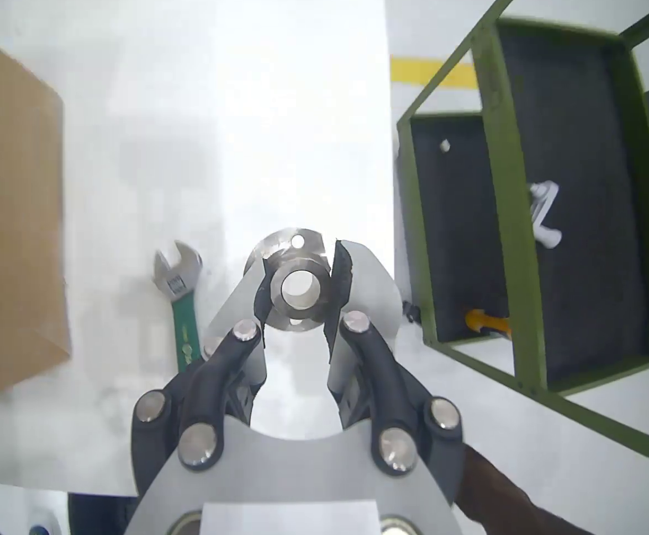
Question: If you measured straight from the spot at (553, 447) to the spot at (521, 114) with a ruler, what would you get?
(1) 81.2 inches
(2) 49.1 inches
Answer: (2) 49.1 inches

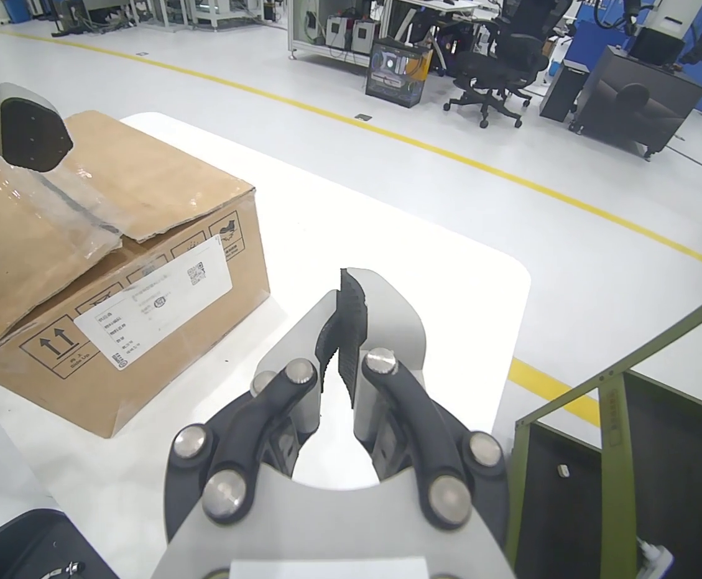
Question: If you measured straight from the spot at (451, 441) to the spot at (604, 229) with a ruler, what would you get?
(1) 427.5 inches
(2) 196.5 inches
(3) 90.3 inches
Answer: (3) 90.3 inches

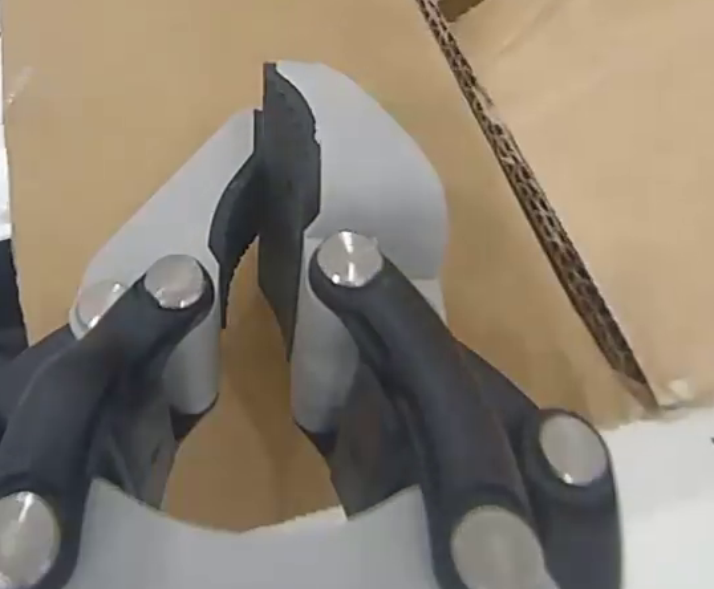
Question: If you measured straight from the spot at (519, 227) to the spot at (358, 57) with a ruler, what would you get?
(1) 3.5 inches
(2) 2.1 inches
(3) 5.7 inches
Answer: (2) 2.1 inches

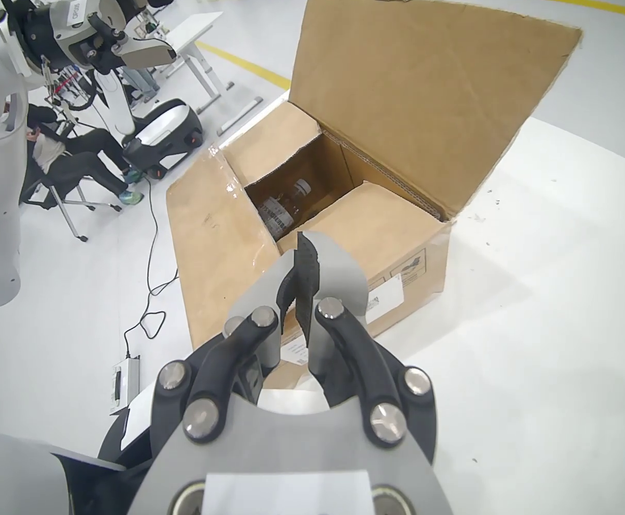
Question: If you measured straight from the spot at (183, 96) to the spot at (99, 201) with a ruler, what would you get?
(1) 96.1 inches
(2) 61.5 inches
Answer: (2) 61.5 inches

